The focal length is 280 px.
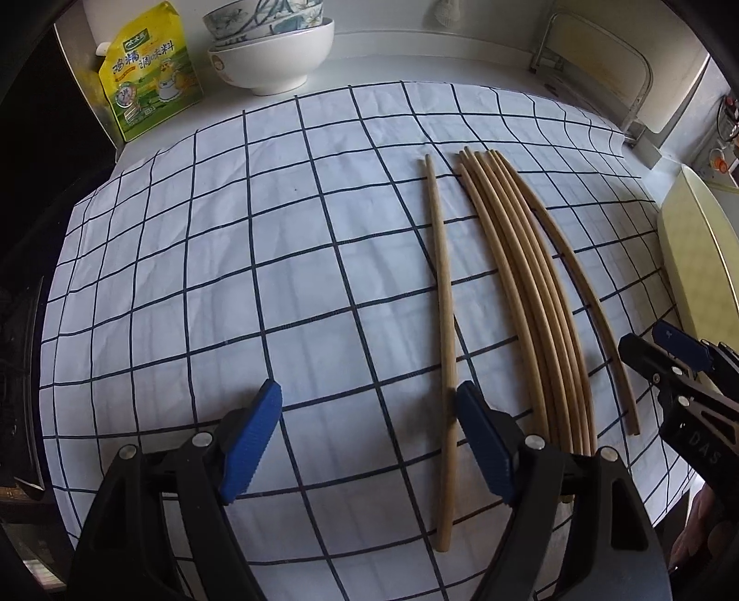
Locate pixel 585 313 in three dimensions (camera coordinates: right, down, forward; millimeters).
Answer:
(138, 2, 142)

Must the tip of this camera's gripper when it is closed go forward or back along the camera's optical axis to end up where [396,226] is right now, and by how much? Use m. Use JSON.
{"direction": "forward", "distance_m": 0.028}

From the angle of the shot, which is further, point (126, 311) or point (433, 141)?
point (433, 141)

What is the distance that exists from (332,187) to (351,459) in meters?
0.16

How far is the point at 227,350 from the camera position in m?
0.13

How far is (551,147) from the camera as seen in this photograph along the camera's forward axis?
8.04 inches

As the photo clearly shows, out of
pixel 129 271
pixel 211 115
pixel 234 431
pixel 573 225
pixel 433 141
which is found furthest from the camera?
pixel 211 115

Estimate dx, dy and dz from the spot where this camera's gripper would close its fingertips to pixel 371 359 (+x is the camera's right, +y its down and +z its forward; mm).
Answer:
(2, -12, 0)

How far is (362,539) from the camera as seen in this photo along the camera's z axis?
99mm

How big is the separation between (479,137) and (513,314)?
6.40 inches

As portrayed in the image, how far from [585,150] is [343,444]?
1.209 feet

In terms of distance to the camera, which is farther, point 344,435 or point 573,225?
point 573,225

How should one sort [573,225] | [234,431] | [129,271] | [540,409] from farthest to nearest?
[573,225]
[129,271]
[540,409]
[234,431]

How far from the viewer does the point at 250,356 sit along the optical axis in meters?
0.13

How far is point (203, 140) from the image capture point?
0.584ft

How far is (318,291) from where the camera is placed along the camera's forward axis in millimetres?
142

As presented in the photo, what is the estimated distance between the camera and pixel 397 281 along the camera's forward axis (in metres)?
0.15

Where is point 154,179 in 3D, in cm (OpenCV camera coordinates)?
(-18.5, -11.3, 17.2)

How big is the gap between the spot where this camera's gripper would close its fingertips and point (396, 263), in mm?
64

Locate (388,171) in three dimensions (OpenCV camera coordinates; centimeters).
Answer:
(1.3, -9.3, 17.5)

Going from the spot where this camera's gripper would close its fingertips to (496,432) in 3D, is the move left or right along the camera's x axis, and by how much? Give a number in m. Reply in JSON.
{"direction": "right", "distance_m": 0.041}

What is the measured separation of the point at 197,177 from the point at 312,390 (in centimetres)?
18.3

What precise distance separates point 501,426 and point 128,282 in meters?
0.23

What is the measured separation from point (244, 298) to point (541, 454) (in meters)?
0.15

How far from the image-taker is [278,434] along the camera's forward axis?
0.12 m

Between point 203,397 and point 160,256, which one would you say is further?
point 160,256

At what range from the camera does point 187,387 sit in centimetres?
12.3
